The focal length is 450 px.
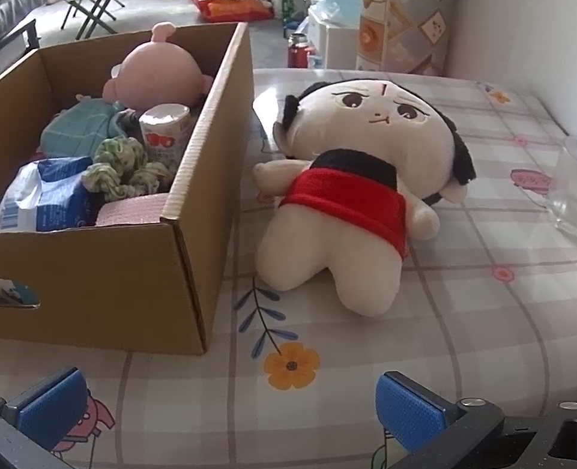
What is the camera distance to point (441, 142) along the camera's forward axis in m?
0.330

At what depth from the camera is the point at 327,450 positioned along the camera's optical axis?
236 millimetres

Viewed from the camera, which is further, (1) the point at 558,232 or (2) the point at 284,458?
(1) the point at 558,232

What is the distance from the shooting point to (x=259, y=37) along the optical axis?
1.994 meters

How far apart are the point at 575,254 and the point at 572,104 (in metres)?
0.319

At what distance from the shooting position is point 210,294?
286 millimetres

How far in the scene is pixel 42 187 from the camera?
35.9 centimetres

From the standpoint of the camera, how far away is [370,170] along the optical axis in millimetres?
305

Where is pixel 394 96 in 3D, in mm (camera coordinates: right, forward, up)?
(86, 339, 109)

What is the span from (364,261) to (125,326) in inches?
6.15

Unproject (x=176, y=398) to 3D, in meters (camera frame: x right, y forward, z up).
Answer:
(-0.067, 0.255, -0.100)

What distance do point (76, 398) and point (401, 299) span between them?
0.795 ft

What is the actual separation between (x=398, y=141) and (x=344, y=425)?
195mm

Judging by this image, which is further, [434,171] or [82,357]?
[434,171]

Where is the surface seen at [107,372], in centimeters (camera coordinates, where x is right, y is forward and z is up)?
(-11.7, 26.5, -8.9)

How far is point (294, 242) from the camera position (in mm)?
299

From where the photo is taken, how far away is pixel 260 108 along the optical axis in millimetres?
534

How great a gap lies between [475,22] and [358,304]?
0.770 m

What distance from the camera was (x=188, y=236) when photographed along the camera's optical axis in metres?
0.228

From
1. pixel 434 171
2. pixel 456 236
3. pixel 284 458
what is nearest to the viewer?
pixel 284 458

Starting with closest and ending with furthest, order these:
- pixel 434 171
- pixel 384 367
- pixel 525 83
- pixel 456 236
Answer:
pixel 384 367 → pixel 434 171 → pixel 456 236 → pixel 525 83

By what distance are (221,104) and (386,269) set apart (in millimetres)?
166

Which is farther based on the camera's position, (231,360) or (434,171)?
(434,171)
